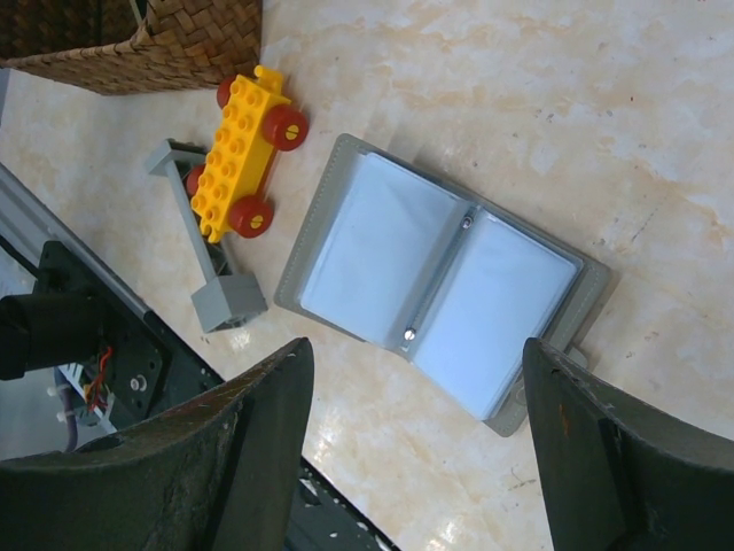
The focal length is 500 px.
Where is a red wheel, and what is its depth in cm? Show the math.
Location: (283, 123)
Edge pixels: (272, 143), (298, 111)
Span in pixels = √((298 − 272)² + (143 − 111)²) = 41 px
Real span ≈ 2.6 cm
Distance = focal length × real span / span in pixels = 500 × 2.6 / 41 = 31.7 cm
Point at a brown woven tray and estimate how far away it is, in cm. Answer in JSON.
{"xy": [207, 28], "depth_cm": 31.0}
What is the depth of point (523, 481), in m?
0.268
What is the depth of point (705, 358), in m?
0.221
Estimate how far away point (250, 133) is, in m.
0.308
